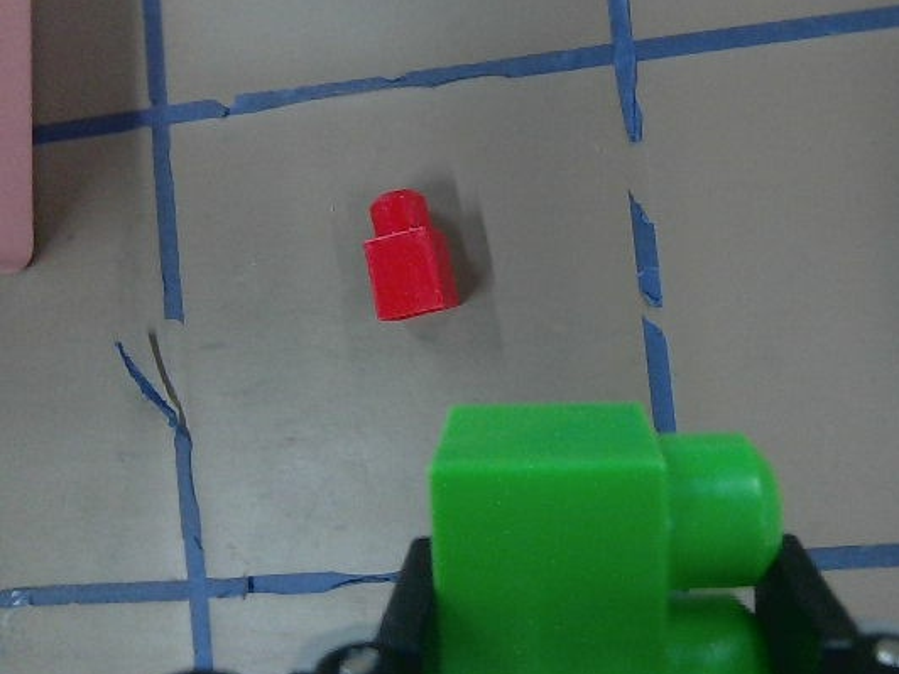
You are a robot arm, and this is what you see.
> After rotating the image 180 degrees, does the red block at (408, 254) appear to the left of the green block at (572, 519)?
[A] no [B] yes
[A] no
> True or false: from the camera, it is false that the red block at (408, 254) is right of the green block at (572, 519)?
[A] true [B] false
[A] true
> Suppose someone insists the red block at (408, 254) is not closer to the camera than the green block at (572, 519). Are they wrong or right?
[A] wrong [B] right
[B] right
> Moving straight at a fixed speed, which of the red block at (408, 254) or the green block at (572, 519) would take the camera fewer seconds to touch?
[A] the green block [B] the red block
[A] the green block
